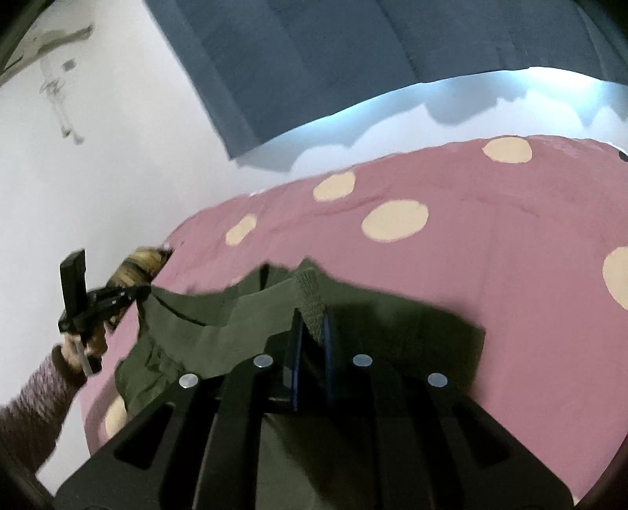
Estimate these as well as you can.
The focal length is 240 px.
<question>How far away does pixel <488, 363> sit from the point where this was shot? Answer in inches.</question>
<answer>About 6.2 in</answer>
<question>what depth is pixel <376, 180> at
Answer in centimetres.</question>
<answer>About 45.0 cm</answer>
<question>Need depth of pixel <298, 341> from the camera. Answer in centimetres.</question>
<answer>About 9.4 cm</answer>
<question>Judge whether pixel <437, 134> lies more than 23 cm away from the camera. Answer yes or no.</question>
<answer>Yes</answer>
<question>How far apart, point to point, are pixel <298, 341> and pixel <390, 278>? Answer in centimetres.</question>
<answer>About 21.9 cm</answer>
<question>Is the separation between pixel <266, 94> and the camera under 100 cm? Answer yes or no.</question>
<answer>Yes</answer>
